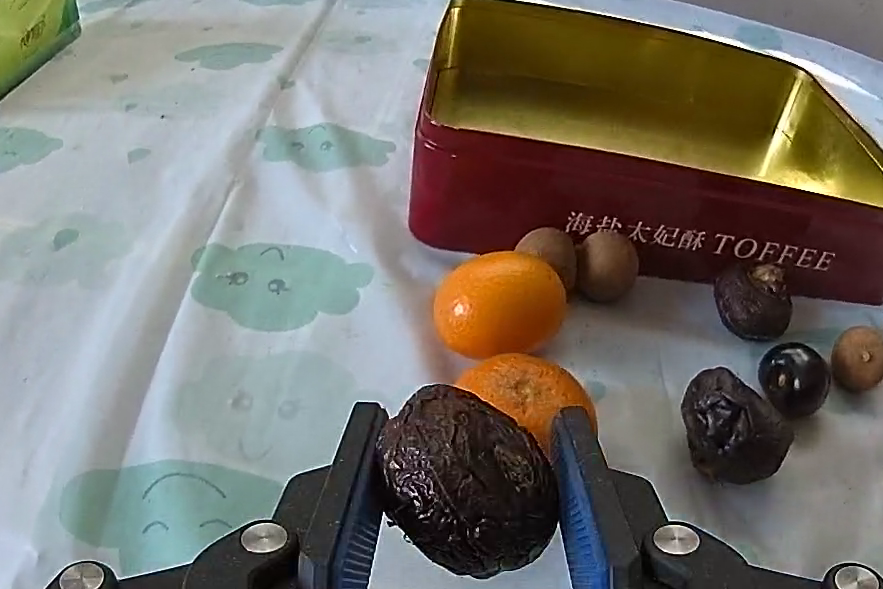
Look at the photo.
A sideways reach starts at the green tissue pack and ends at the larger black wrinkled fruit near <466, 484>. Which image direction is that, left or right? Right
If this image had been mistakenly mirrored left-to-right, on which side of the small brown fruit near <605, 258> would the green tissue pack appear, left or right? Right
If this photo were rotated 90 degrees clockwise, would the small brown fruit near <605, 258> be above or below the larger black wrinkled fruit near <466, 484>? Below
Suppose the larger black wrinkled fruit near <466, 484> and the small brown fruit near <605, 258> traded spots. Would the larger black wrinkled fruit near <466, 484> then be nearer the camera than the small brown fruit near <605, 258>? No
